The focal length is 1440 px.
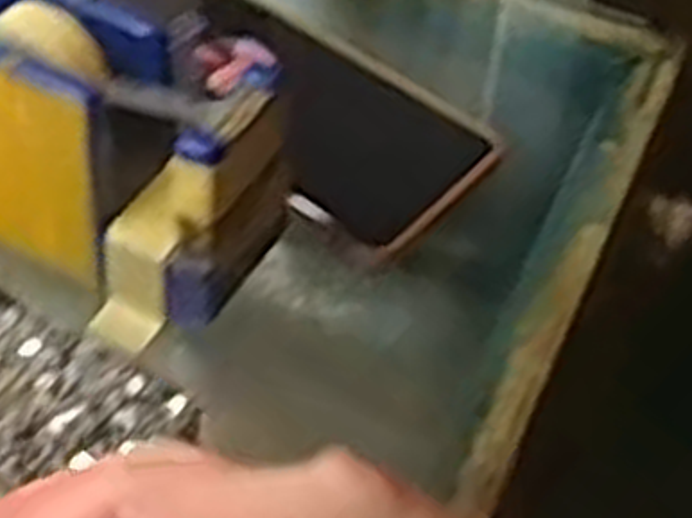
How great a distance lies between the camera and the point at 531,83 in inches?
25.18

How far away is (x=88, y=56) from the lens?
0.43 m

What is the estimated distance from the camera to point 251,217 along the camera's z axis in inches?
17.31

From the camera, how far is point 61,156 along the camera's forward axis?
0.44 metres

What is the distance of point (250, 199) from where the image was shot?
43.5 cm

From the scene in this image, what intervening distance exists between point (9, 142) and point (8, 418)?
3.40 inches

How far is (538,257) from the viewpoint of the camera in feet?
1.68

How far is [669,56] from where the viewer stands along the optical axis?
58.3 cm

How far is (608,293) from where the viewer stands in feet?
1.79

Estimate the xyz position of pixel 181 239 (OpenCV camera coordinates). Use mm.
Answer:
(-48, -6, 427)

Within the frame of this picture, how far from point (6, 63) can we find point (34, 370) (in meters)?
0.09

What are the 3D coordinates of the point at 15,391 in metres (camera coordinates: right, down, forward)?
(-0.099, 0.040, 0.432)

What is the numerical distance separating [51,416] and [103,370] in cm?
2.2

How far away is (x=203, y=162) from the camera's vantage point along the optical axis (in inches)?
15.96

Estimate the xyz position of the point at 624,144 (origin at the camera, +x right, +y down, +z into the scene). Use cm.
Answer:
(10.5, -4.3, 54.4)
